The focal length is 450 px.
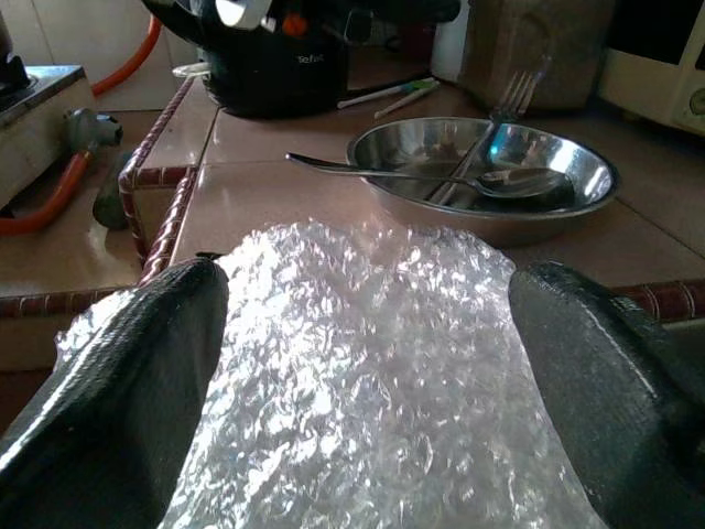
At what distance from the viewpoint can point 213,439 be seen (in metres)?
0.122

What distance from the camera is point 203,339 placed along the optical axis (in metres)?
0.084

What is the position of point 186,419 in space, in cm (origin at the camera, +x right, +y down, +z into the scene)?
(-2.8, 2.8, 7.5)

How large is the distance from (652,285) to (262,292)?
19.2cm

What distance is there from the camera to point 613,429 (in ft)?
0.213

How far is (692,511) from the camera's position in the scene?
0.177 feet

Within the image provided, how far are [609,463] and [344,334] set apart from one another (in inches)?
3.50

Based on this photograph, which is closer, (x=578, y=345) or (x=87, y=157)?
(x=578, y=345)

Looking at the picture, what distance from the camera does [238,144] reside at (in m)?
0.389

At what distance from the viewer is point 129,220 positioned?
350mm

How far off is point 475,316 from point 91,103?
0.712 m

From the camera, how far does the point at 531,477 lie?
0.342 ft

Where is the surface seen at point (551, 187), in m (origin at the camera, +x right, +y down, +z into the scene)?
(0.127, -0.043, 0.275)

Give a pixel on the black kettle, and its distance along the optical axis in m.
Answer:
(296, 55), 0.410 m

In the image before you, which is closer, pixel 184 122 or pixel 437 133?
pixel 437 133

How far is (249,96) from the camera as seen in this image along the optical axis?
43.0cm

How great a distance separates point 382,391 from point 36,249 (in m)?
0.470

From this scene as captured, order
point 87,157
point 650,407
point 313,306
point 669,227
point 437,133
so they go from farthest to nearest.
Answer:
point 87,157, point 437,133, point 669,227, point 313,306, point 650,407
